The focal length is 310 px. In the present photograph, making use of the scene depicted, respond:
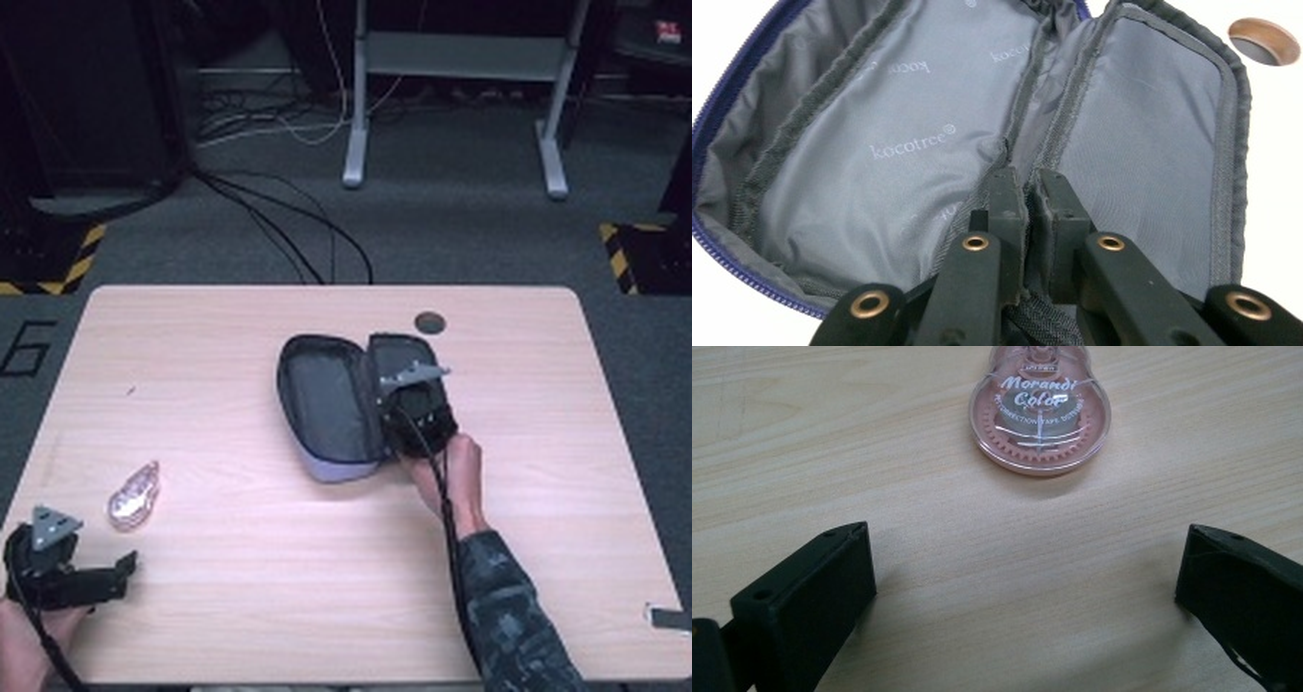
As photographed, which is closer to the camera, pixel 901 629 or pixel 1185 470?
pixel 901 629

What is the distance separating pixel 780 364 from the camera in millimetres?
144

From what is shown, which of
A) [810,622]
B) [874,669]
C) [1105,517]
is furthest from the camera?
[1105,517]

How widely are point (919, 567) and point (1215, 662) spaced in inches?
3.61

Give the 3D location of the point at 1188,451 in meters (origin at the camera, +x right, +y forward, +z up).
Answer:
(0.074, 0.120, 0.026)

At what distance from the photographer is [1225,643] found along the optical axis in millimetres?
72

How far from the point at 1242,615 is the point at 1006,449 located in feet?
0.27

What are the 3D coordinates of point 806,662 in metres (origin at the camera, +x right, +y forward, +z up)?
(-0.038, 0.062, -0.028)

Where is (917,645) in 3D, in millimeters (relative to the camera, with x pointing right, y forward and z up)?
(-23, 91, -37)

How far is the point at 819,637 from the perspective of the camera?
0.07 metres

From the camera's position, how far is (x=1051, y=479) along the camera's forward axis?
4.53 inches

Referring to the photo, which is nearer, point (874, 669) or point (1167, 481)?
point (874, 669)

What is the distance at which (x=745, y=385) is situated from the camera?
138mm

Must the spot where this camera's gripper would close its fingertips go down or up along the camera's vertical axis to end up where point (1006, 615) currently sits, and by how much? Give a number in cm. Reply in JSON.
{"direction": "down", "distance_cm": 2.2}

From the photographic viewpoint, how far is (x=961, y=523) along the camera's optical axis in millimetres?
107

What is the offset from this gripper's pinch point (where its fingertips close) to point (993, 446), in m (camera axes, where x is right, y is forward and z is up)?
(-0.011, 0.000, 0.034)

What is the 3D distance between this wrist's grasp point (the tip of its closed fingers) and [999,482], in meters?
0.02

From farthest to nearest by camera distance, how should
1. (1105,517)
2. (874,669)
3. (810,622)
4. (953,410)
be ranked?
(953,410) → (1105,517) → (874,669) → (810,622)

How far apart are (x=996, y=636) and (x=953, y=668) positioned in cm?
1.5

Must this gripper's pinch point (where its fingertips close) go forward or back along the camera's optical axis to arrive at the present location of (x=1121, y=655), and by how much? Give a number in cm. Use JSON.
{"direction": "back", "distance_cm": 2.5}

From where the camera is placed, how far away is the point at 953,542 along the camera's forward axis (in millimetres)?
104

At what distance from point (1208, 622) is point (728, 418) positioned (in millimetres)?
185

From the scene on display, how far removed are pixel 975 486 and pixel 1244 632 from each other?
85 millimetres

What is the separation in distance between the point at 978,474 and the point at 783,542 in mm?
70

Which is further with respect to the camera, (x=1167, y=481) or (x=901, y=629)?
(x=1167, y=481)

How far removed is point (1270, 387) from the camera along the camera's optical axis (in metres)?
0.14

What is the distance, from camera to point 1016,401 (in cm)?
11.0
